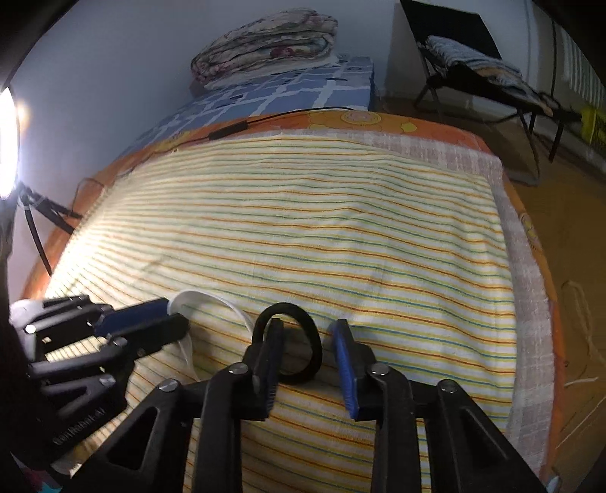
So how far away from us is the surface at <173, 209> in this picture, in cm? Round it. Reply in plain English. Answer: In this image, the depth of the surface at <173, 209> is roughly 21 cm.
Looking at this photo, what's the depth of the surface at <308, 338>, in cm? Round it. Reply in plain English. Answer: The range from the camera to the surface at <308, 338> is 12 cm.
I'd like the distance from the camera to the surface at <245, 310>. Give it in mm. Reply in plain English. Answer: In camera coordinates, the surface at <245, 310> has a depth of 136 mm.
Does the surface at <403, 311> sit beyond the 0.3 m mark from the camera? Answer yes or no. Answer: No.
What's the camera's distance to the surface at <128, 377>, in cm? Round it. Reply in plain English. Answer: The distance from the camera to the surface at <128, 377> is 8 cm.
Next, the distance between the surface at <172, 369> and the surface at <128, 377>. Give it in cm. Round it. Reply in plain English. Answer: The distance separating the surface at <172, 369> and the surface at <128, 377> is roughly 5 cm.
